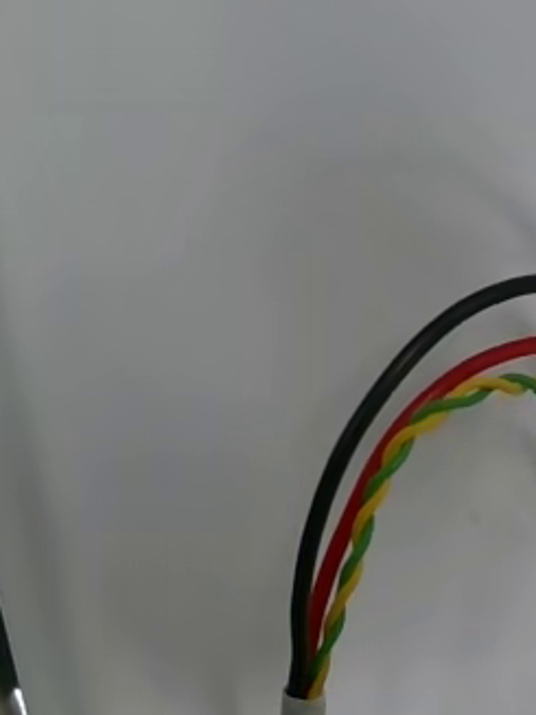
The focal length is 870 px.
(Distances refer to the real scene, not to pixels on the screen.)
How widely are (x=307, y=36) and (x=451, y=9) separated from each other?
0.017 meters

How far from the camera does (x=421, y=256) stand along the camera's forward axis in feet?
0.346

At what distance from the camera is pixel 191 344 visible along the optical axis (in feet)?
0.356

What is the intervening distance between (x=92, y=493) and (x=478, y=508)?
0.051 meters

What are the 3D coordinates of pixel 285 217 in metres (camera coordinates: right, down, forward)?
(0.002, -0.017, 0.105)

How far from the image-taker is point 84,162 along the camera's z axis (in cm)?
10.4

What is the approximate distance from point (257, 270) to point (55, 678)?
0.208 feet

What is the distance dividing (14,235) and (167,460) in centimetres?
3.4

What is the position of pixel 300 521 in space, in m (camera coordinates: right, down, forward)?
(0.004, 0.022, 0.113)

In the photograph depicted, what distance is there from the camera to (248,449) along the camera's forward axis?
0.111 meters

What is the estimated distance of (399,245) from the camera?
4.14 inches

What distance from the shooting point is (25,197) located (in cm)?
10.5

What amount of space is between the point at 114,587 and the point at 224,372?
0.033m

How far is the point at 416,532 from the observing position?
113 millimetres

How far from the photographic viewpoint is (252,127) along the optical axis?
10.3 centimetres

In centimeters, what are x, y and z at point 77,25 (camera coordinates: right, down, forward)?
(-2.2, -3.8, 10.1)

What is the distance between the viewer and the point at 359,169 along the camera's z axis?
0.339ft
